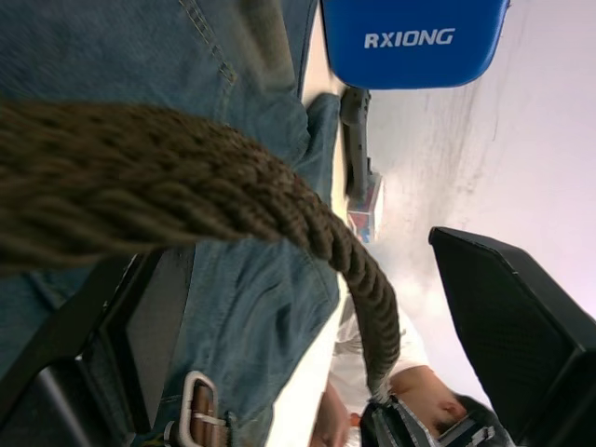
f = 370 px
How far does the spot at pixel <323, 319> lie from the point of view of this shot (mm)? 402 mm.
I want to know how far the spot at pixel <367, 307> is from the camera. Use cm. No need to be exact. 9 cm.
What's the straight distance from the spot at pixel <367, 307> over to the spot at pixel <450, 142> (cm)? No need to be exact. 68 cm.
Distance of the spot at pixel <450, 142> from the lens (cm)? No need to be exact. 69 cm.
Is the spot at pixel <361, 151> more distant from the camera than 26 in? No.
